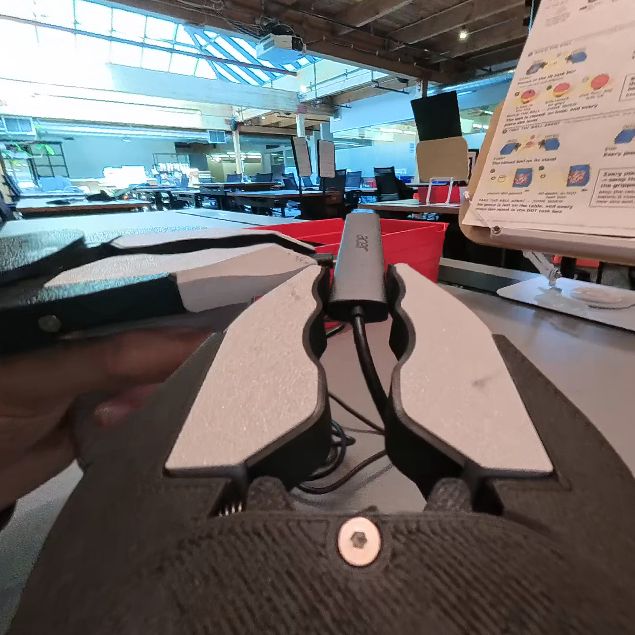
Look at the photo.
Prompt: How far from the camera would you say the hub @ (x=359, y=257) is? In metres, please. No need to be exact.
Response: 0.14 m

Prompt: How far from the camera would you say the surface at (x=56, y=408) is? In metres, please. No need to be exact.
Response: 0.15 m

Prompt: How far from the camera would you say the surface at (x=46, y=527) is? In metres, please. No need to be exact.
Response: 0.21 m

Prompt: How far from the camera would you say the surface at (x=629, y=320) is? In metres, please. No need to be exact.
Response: 0.38 m

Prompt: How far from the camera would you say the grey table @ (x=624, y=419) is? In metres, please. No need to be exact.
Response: 0.24 m

